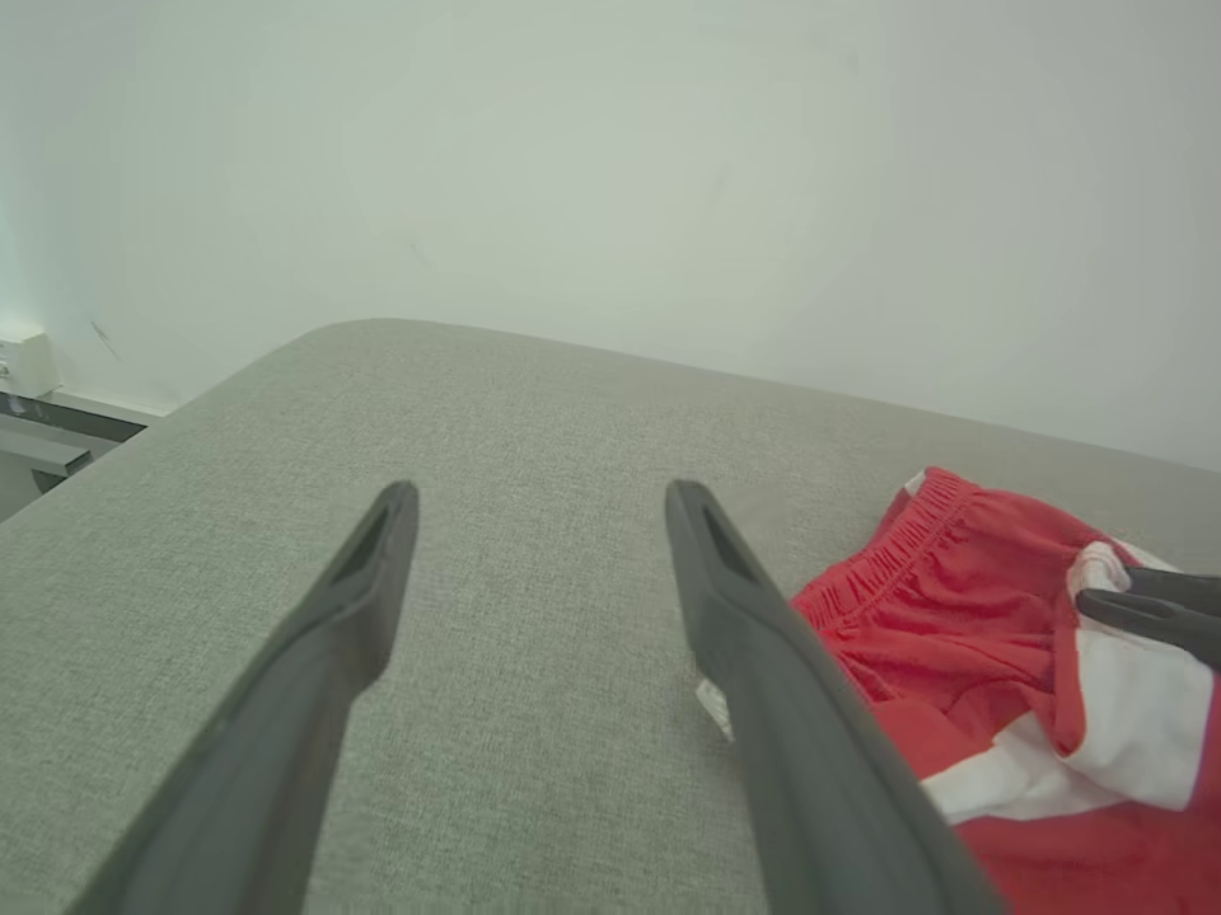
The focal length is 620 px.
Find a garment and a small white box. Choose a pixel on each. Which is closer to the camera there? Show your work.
Garment: pixel (1135, 786), depth ≈ 18.0 cm
Small white box: pixel (9, 345), depth ≈ 82.4 cm
Compare the depths: 18.0 < 82.4
Closer to the camera: garment
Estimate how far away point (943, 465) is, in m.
0.380
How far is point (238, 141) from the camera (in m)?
0.669
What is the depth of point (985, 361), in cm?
61.4
